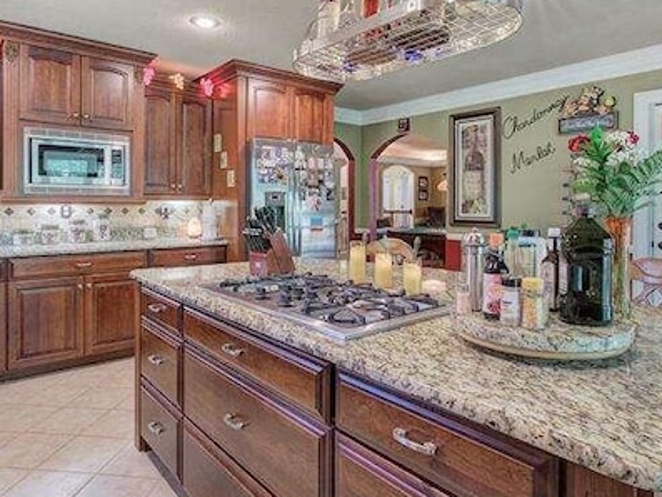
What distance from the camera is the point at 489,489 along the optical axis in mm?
915

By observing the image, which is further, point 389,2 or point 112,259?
point 112,259

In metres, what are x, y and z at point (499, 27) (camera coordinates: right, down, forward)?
(0.60, -0.80, 1.64)

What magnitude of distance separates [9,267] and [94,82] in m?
1.51

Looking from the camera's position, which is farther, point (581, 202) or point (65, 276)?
point (65, 276)

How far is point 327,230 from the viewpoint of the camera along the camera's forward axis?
4.64m

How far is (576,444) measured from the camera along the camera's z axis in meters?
0.76

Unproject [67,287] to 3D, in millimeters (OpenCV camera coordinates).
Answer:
(-1934, 275, 3522)

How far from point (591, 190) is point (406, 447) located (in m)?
0.86

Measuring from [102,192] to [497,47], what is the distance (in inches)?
130

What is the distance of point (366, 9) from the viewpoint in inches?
70.1

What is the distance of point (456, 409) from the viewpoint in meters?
0.92

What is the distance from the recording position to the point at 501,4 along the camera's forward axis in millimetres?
1441

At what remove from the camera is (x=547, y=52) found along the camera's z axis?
3.64 meters

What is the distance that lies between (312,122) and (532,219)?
2325 millimetres

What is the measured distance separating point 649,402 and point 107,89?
13.0ft

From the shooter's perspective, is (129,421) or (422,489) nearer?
(422,489)

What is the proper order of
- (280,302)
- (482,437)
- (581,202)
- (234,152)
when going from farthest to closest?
(234,152) > (280,302) > (581,202) > (482,437)

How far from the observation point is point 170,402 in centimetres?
211

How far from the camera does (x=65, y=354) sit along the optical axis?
357 cm

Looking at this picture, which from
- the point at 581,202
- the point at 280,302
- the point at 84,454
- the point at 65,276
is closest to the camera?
the point at 581,202

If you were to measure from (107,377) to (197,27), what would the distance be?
8.48 ft

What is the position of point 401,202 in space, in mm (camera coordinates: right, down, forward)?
(1867, -1257, 12536)
